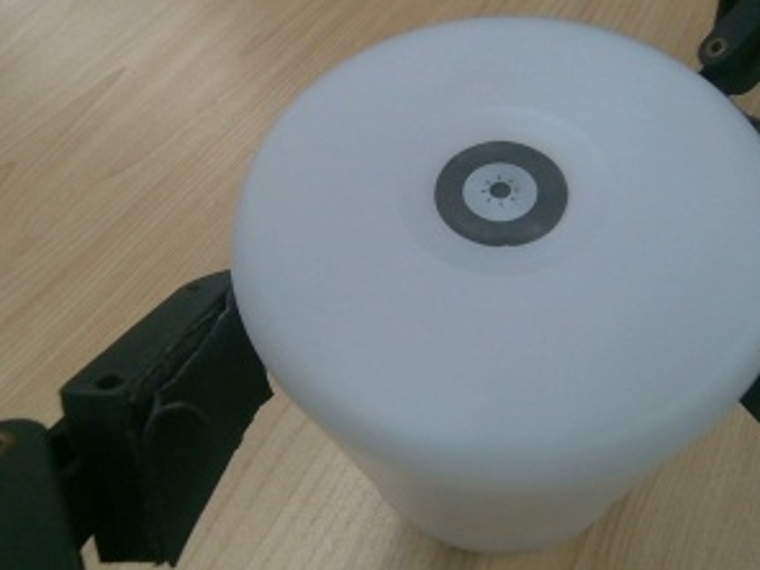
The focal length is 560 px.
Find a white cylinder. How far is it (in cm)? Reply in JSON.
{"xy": [514, 342], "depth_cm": 6.3}
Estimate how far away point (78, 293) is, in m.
0.220
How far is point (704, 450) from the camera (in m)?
0.175
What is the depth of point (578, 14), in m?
0.287
